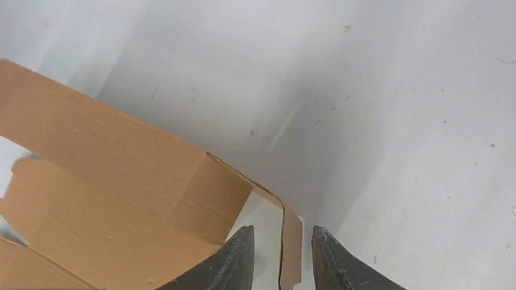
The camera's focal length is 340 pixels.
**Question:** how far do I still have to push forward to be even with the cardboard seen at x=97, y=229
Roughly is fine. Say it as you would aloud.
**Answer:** Eighty-eight millimetres

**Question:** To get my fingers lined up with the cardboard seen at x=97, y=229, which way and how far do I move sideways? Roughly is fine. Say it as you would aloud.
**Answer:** Left one hundred sixty-nine millimetres

